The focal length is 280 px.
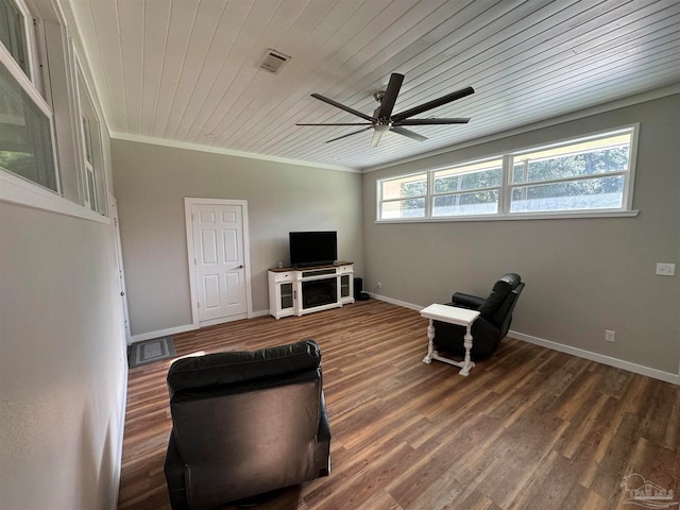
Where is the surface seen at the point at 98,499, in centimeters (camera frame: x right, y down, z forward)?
(-105, 106, 121)

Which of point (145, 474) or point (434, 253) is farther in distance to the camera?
point (434, 253)

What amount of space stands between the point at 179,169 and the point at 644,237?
18.9 feet

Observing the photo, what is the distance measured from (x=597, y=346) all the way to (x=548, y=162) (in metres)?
2.29

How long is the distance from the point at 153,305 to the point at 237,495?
337cm

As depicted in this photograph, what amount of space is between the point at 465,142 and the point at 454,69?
2.18 meters

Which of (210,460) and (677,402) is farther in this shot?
(677,402)

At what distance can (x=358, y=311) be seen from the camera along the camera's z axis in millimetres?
5180

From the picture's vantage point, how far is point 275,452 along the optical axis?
1468 millimetres

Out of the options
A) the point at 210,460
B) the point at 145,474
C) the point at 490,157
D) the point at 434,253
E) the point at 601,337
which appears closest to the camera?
the point at 210,460

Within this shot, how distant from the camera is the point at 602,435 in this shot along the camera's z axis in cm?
210

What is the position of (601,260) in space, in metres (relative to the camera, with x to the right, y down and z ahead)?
(2.96, 0.07, 3.14)

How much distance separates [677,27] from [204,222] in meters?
5.14

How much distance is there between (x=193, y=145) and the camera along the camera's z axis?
13.7 ft

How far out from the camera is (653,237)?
2.82 meters

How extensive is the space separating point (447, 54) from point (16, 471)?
2.87 meters

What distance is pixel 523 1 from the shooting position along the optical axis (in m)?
1.61

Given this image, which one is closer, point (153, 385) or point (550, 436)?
point (550, 436)

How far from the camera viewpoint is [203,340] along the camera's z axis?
3.92m

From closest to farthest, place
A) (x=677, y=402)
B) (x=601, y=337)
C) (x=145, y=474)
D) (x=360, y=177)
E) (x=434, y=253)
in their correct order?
(x=145, y=474) → (x=677, y=402) → (x=601, y=337) → (x=434, y=253) → (x=360, y=177)

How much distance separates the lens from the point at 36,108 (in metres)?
1.25

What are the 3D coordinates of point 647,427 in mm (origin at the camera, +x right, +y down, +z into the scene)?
(2390, 1342, 2160)

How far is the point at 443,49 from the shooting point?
203 centimetres
